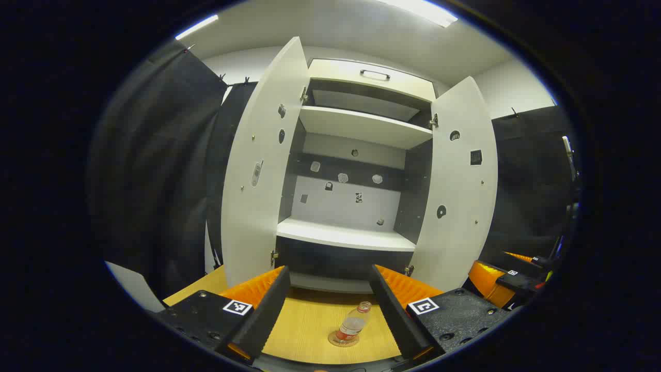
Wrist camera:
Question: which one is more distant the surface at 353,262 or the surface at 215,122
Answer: the surface at 215,122

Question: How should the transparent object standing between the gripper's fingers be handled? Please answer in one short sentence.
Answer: It should be grasped gently around its body and kept upright while it is lifted.

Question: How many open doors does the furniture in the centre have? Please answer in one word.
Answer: Two

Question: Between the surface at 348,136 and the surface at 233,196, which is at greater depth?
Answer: the surface at 348,136

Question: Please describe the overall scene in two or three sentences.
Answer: A pale cabinet with its doors wide open stands against a wall, with dark curtains on either side. In the foreground, a gripper with orange and black fingers is positioned above a yellowish wooden surface, where a small transparent object stands. Bright ceiling lights illuminate the room, and the view is strongly curved by a wide-angle lens.

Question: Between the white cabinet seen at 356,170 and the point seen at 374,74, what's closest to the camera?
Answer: the point seen at 374,74

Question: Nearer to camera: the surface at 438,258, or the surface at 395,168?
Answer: the surface at 438,258

